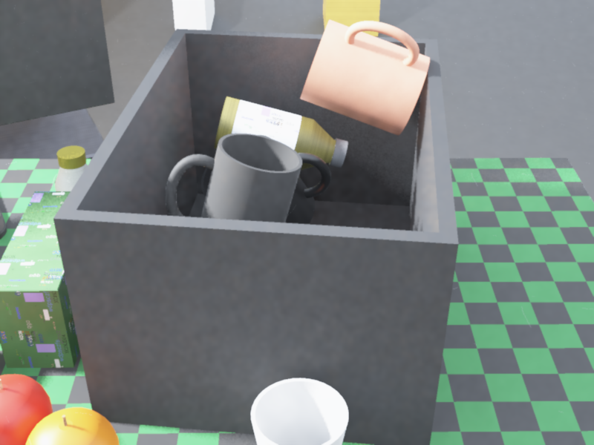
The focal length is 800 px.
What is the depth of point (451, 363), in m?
0.78
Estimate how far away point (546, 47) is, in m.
3.89
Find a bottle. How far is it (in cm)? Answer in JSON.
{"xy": [281, 130], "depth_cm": 84.2}
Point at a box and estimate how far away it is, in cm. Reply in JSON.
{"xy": [36, 292], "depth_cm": 72.3}
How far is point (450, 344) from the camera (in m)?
0.81
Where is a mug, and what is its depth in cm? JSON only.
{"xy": [367, 75], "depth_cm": 80.8}
